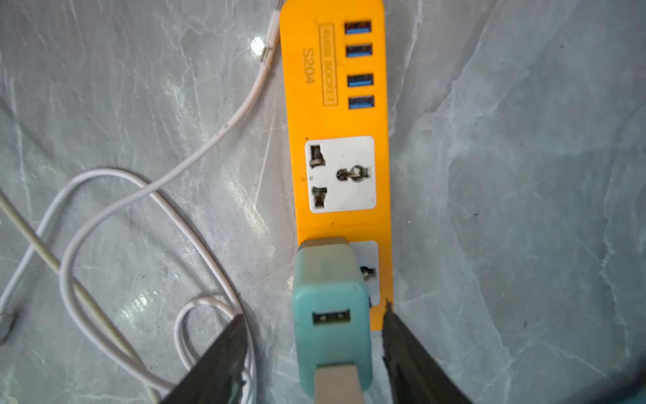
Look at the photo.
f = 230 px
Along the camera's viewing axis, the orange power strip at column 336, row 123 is 0.110 meters out.
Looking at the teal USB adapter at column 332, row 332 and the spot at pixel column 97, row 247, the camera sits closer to the teal USB adapter at column 332, row 332.
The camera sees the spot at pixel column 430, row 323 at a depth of 0.157 meters.
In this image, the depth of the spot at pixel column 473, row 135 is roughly 0.141 meters.
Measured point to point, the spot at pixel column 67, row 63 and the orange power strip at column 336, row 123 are 0.167 meters apart.
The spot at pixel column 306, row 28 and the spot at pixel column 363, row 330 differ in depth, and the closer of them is the spot at pixel column 363, row 330.
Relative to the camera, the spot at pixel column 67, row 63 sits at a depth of 0.136 meters.
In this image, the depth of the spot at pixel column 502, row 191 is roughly 0.145 meters.
